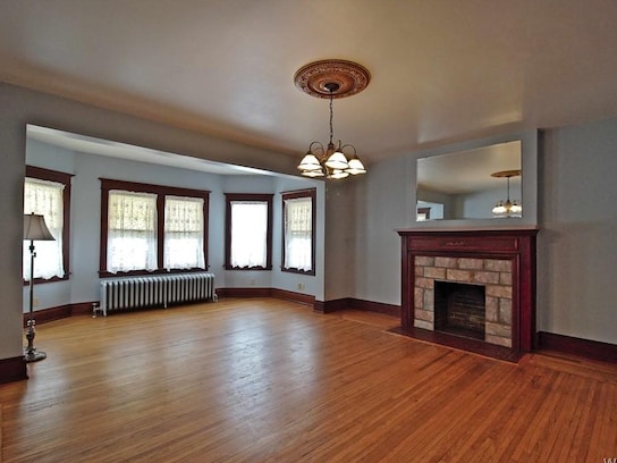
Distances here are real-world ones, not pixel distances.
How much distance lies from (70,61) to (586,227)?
5.43 meters

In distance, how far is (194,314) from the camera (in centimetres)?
575

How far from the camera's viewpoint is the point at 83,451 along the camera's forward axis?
210 cm

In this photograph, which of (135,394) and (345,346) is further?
(345,346)

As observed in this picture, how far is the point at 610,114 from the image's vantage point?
369cm

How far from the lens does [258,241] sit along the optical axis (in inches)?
294

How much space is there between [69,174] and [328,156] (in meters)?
4.62

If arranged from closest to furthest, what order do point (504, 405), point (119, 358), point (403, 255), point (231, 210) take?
point (504, 405)
point (119, 358)
point (403, 255)
point (231, 210)

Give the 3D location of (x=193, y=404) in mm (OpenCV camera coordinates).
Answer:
(-915, 1377, 2687)

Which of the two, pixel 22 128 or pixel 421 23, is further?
pixel 22 128

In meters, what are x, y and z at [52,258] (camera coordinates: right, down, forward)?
(-3.90, 0.41, 5.18)

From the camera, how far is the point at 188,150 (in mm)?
4341

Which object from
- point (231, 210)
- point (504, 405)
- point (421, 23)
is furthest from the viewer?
point (231, 210)

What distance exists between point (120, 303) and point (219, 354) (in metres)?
2.92

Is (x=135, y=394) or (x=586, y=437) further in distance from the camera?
(x=135, y=394)

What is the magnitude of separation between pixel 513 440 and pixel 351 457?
3.66 ft

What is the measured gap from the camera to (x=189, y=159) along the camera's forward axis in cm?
445

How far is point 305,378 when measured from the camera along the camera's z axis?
3.20 metres

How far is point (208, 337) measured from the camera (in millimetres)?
4452

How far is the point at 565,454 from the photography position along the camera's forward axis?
2.11 metres

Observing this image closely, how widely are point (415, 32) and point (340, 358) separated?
10.3 feet

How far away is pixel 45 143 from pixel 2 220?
2.63 m

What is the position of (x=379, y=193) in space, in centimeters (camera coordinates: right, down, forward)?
(126, -67, 604)
